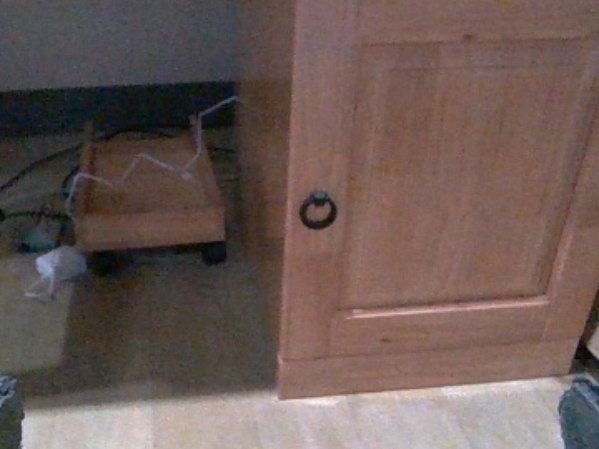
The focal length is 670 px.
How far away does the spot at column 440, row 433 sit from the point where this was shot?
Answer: 85.7 cm
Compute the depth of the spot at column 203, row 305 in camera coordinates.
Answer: 107.8 cm
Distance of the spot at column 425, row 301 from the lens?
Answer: 84.1 cm
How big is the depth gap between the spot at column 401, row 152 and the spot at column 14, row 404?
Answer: 65.5 cm
